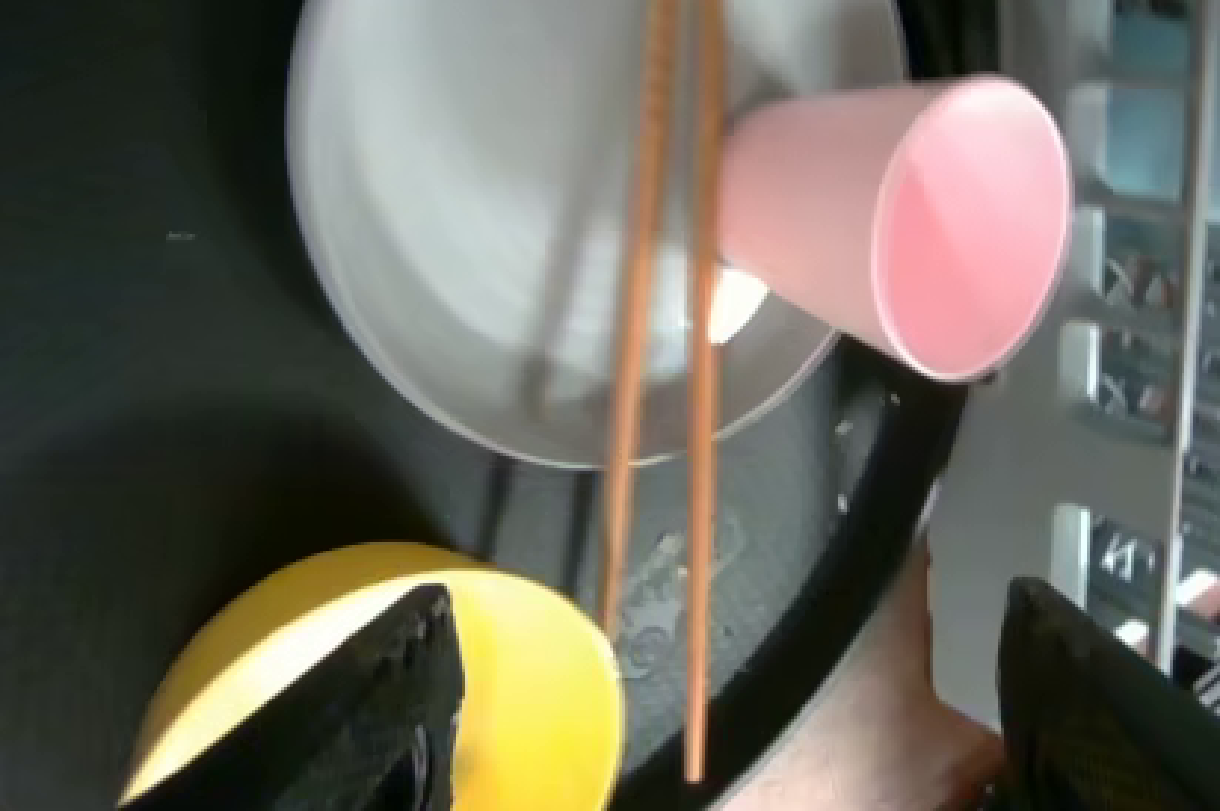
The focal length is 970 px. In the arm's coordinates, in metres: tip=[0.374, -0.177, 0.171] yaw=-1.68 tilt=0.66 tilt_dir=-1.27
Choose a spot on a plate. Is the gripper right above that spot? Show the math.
Plate: at (469, 48)
Going straight down, the gripper lands at: (334, 317)
Error right in the picture ≈ 0.041 m
Error up in the picture ≈ 0.062 m
Picture right, in the arm's axes = (cos(yaw), sin(yaw)) = (cos(-1.68), sin(-1.68)) = (-0.109, -0.994)
Picture up, in the arm's axes = (-sin(yaw), cos(yaw)) = (0.994, -0.109)
Move = error right * picture right + error up * picture up = 0.041 * (-0.109, -0.994) + 0.062 * (0.994, -0.109) = (0.057, -0.048) m
New position = tip + move = (0.374, -0.177) + (0.057, -0.048) = (0.431, -0.225) m
Distance to move = sqrt(0.057^2 + (-0.048)^2) = 0.075 m
Lined up (within 0.02 m)? 0.075 >= 0.02, so no
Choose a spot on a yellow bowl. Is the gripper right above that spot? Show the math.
Yellow bowl: at (540, 720)
Going straight down, the gripper lands at: (334, 317)
Error right in the picture ≈ 0.046 m
Error up in the picture ≈ -0.124 m
Picture right, in the arm's axes = (cos(yaw), sin(yaw)) = (cos(-1.68), sin(-1.68)) = (-0.109, -0.994)
Picture up, in the arm's axes = (-sin(yaw), cos(yaw)) = (0.994, -0.109)
Move = error right * picture right + error up * picture up = 0.046 * (-0.109, -0.994) + (-0.124) * (0.994, -0.109) = (-0.128, -0.032) m
New position = tip + move = (0.374, -0.177) + (-0.128, -0.032) = (0.246, -0.209) m
Distance to move = sqrt((-0.128)^2 + (-0.032)^2) = 0.132 m
Lined up (within 0.02 m)? 0.132 >= 0.02, so no
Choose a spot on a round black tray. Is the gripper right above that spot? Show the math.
Round black tray: at (99, 427)
Going straight down, the gripper lands at: (334, 317)
Error right in the picture ≈ -0.049 m
Error up in the picture ≈ -0.023 m
Picture right, in the arm's axes = (cos(yaw), sin(yaw)) = (cos(-1.68), sin(-1.68)) = (-0.109, -0.994)
Picture up, in the arm's axes = (-sin(yaw), cos(yaw)) = (0.994, -0.109)
Move = error right * picture right + error up * picture up = -0.049 * (-0.109, -0.994) + (-0.023) * (0.994, -0.109) = (-0.018, 0.051) m
New position = tip + move = (0.374, -0.177) + (-0.018, 0.051) = (0.356, -0.126) m
Distance to move = sqrt((-0.018)^2 + 0.051^2) = 0.054 m
Lined up (within 0.02 m)? 0.054 >= 0.02, so no
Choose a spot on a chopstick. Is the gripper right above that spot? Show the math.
Chopstick: at (712, 42)
Going straight down, the gripper lands at: (334, 317)
Error right in the picture ≈ 0.115 m
Error up in the picture ≈ 0.066 m
Picture right, in the arm's axes = (cos(yaw), sin(yaw)) = (cos(-1.68), sin(-1.68)) = (-0.109, -0.994)
Picture up, in the arm's axes = (-sin(yaw), cos(yaw)) = (0.994, -0.109)
Move = error right * picture right + error up * picture up = 0.115 * (-0.109, -0.994) + 0.066 * (0.994, -0.109) = (0.053, -0.122) m
New position = tip + move = (0.374, -0.177) + (0.053, -0.122) = (0.427, -0.299) m
Distance to move = sqrt(0.053^2 + (-0.122)^2) = 0.133 m
Lined up (within 0.02 m)? 0.133 >= 0.02, so no
